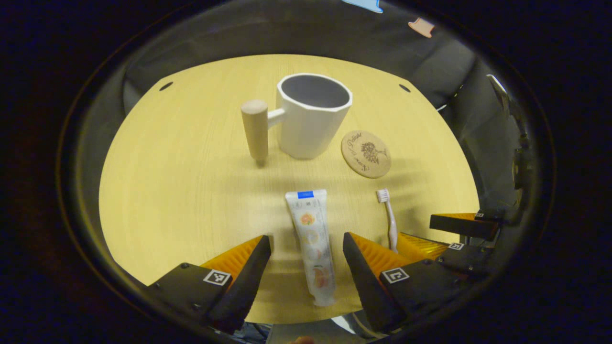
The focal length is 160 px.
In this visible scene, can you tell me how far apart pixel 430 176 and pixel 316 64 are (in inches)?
20.61

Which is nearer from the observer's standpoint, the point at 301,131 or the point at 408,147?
the point at 301,131

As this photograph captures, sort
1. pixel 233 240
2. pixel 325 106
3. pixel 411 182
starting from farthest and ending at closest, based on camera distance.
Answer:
pixel 411 182, pixel 325 106, pixel 233 240

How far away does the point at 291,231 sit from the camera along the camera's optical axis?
180 mm

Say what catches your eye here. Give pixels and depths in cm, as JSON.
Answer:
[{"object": "desk", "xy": [181, 181], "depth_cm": 17.8}, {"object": "cup", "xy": [311, 114], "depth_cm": 14.0}, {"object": "coaster", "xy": [366, 153], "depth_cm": 24.7}]

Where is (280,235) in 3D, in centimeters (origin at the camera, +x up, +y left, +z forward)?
(-8.9, 3.2, 17.5)

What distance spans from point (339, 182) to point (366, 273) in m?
0.158

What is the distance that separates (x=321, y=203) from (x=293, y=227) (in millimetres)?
51

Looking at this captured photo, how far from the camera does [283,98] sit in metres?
0.131

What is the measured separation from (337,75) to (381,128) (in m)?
0.260

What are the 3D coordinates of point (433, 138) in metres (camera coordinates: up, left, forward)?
(0.124, -0.392, 0.331)

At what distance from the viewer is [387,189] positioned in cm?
22.9

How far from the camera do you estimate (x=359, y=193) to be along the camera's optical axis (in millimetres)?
217

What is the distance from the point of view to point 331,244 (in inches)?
7.06

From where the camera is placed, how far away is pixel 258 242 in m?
0.130

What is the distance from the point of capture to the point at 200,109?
245 mm

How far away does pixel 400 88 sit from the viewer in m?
0.447

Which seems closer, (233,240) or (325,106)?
(233,240)
